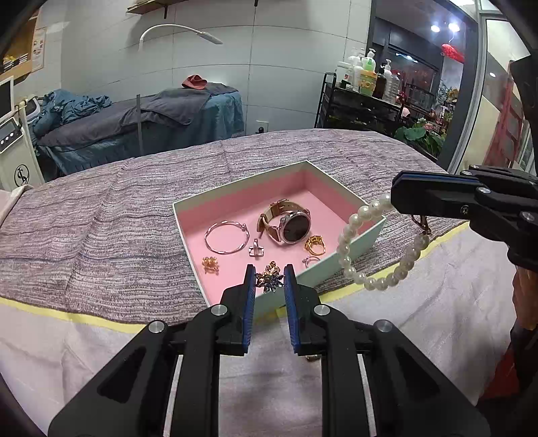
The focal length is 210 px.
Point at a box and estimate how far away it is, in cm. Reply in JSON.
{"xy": [239, 201], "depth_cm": 27.1}
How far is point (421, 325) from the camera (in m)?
0.146
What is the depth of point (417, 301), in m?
0.169
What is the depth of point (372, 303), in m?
0.180
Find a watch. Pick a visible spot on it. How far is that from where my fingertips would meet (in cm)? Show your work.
Where the fingertips would meet: at (268, 271), depth ≈ 13.1 cm
Watch: at (294, 225), depth ≈ 22.8 cm
Forward = object depth - fingertip depth = 22.8 - 13.1 = 9.7 cm
Right of the fingertips ≈ 2.9 cm
Down from the fingertips ≈ -2.6 cm
Total distance = sqrt(forward^2 + right^2 + down^2) = sqrt(9.7^2 + 2.9^2 + (-2.6)^2) = 10.5 cm
